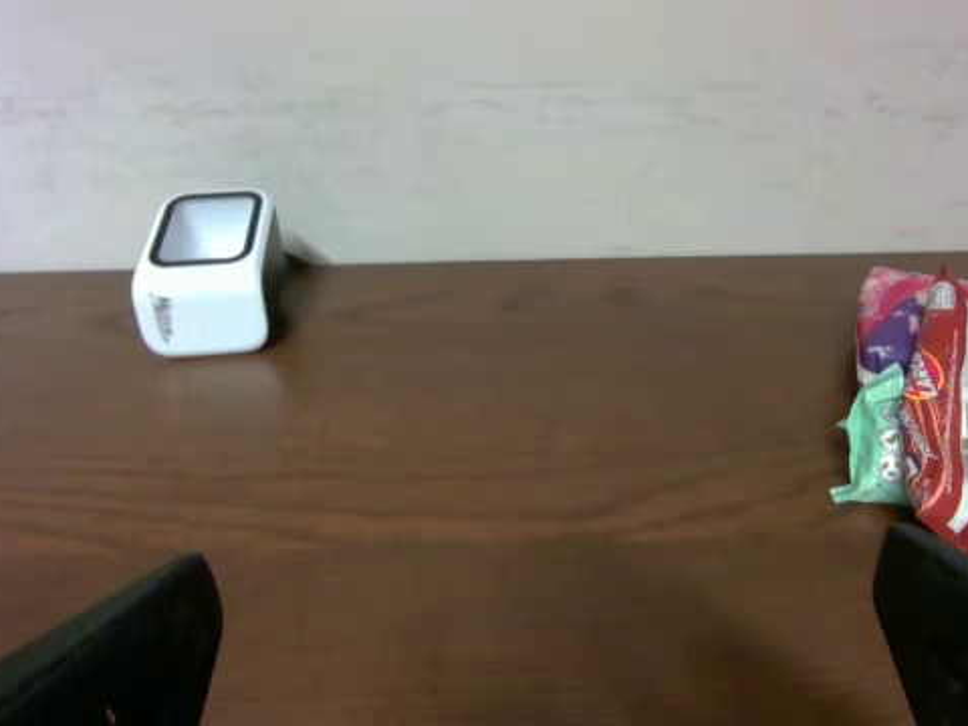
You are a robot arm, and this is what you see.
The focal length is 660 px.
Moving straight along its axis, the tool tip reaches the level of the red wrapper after 200mm.
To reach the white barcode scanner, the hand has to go left.
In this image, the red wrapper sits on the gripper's right.
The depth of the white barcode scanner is 445mm.
